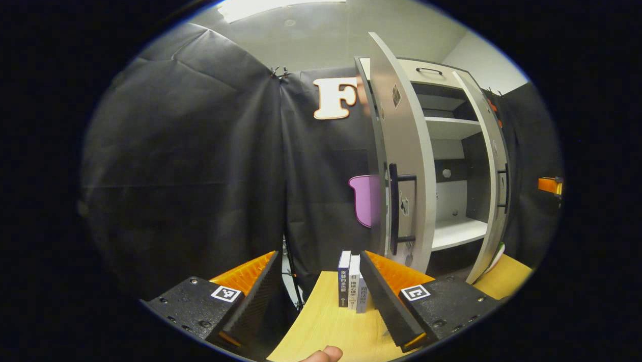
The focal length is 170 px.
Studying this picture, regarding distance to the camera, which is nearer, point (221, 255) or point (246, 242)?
point (221, 255)

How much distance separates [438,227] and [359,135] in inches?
23.62

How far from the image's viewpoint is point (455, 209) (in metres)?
0.57

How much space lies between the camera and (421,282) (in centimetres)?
7.2

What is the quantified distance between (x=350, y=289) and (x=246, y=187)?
564mm

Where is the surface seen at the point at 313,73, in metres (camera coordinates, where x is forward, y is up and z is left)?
(0.753, 0.712, 0.043)

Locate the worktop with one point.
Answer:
(321, 328)

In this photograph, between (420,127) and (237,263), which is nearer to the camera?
(420,127)

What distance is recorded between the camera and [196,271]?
0.27 metres

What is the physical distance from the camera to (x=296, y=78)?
2.541 feet

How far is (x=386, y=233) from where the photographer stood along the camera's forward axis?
1.312 ft

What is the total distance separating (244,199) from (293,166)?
1.119ft

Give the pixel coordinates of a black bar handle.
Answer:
(394,208)

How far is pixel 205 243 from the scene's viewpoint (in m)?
0.33

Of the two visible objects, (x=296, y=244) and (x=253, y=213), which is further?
(x=296, y=244)

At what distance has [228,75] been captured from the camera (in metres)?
0.39

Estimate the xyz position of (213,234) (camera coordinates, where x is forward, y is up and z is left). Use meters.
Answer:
(0.358, -0.167, 0.298)

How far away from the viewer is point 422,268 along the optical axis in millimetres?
154

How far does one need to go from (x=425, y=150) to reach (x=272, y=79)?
884 mm
